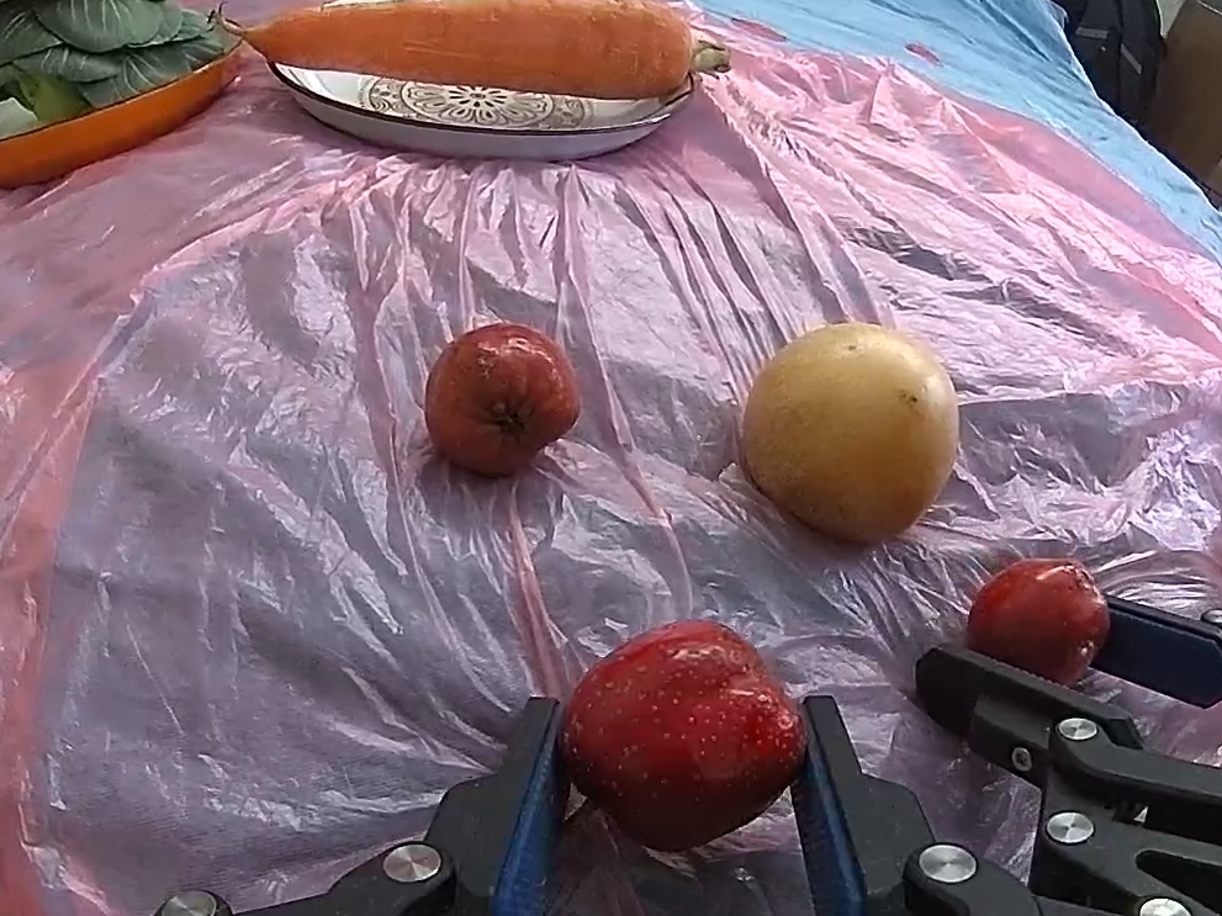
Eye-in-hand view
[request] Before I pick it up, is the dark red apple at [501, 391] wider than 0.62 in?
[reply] yes
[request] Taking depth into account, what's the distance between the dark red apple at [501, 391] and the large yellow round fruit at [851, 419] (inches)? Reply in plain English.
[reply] Estimated: 2.9 in.
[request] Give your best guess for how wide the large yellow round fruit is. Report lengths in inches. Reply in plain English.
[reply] About 1.9 in across.
